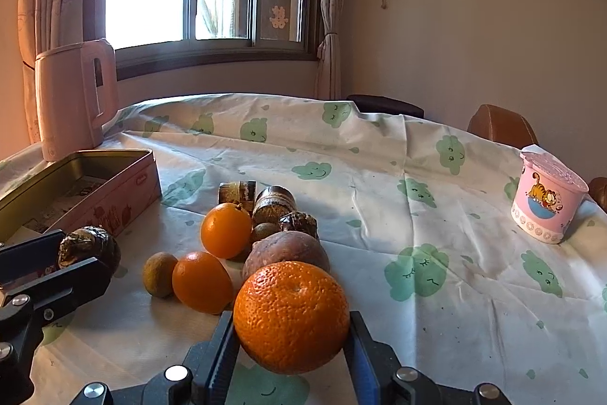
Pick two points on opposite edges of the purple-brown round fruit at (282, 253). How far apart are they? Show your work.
Physical size: about 4.3 cm
Edge pixels: (247, 258), (324, 249)
Apparent size = sqrt((324 - 247)^2 + (258 - 249)^2) = 78 px
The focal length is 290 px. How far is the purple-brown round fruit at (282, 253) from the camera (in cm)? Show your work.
Depth = focal length * physical size / apparent size = 290 * 4.3 / 78 = 16.0 cm
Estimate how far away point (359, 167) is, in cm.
35.1
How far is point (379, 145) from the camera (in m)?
0.353
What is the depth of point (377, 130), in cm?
35.7
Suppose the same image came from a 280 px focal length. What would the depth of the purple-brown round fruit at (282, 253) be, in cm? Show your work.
Depth = focal length * physical size / apparent size = 280 * 4.3 / 78 = 15.4 cm
